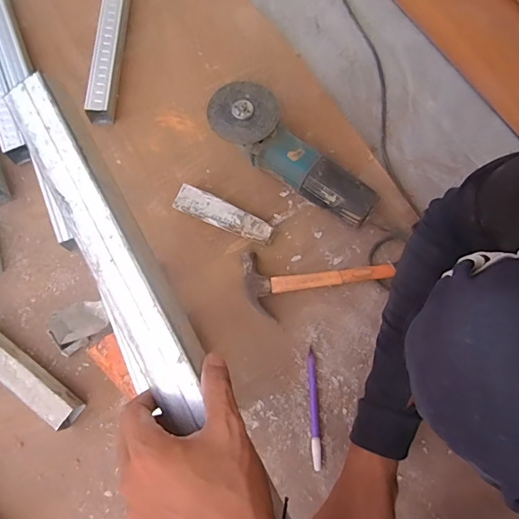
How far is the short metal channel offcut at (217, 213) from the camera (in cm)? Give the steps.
Endpoints: (176, 193), (271, 235)
True size ~ 14.9 cm
Size in the image = sqrt((271 - 176)**2 + (235 - 193)**2) = 104 px
Focal length ~ 430 px
Depth = focal length * true size / size in the image = 430 * 14.9 / 104 = 61.6 cm
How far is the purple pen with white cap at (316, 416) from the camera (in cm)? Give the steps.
Endpoints: (312, 347), (317, 471)
True size ~ 16.1 cm
Size in the image = sqrt((317 - 312)**2 + (471 - 347)**2) = 124 px
Depth = focal length * true size / size in the image = 430 * 16.1 / 124 = 55.8 cm
